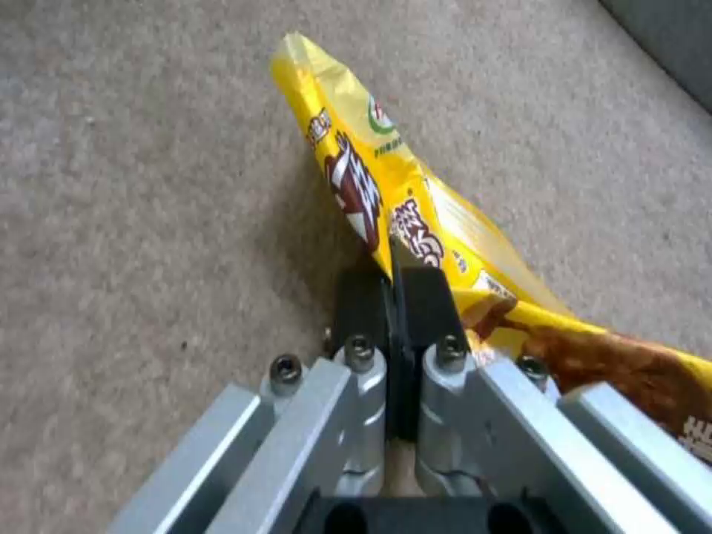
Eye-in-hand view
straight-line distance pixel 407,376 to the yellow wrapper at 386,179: 0.064m
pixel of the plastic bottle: not in this picture
